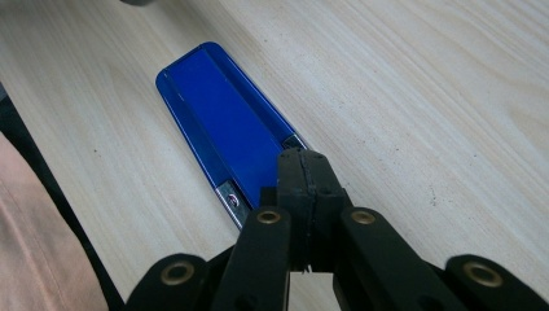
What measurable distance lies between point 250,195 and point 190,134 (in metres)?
0.05

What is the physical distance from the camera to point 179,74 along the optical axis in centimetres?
17.3

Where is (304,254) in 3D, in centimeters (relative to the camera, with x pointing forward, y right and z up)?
(7.9, 0.9, -2.8)

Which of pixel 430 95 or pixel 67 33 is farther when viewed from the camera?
pixel 67 33

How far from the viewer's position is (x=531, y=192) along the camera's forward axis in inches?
5.98

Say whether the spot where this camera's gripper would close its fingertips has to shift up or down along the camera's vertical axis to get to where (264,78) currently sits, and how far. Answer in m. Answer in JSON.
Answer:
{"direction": "up", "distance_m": 0.056}

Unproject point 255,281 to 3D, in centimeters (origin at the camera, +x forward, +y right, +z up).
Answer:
(5.1, -0.3, -2.3)

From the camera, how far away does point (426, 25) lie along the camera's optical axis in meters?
0.18

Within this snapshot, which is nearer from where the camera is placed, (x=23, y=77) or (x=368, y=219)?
(x=368, y=219)

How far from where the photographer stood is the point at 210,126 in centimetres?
16.2

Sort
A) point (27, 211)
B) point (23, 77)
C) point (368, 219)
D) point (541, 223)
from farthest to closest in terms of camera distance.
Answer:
point (23, 77) → point (27, 211) → point (541, 223) → point (368, 219)

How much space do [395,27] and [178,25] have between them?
0.15 m

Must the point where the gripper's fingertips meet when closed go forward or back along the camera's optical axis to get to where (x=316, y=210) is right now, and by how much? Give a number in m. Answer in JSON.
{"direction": "back", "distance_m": 0.037}

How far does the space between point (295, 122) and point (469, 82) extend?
4.27 inches

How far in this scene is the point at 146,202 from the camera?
16.8 cm

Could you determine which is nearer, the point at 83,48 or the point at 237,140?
the point at 237,140

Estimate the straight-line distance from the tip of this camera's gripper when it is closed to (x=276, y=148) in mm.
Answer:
44

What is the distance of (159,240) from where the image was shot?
0.16 m

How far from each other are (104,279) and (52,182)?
0.08 m

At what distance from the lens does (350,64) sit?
179 millimetres

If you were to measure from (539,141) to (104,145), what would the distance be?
0.851 ft

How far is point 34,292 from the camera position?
144mm

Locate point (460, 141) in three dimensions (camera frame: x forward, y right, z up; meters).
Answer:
(0.161, 0.108, 0.008)

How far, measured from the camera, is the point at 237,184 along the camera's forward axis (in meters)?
0.15

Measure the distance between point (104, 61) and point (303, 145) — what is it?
0.498ft

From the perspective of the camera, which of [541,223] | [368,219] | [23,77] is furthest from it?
[23,77]

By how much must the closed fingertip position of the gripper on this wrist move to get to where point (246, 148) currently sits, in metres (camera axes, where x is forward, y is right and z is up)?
(0.044, -0.024, 0.010)
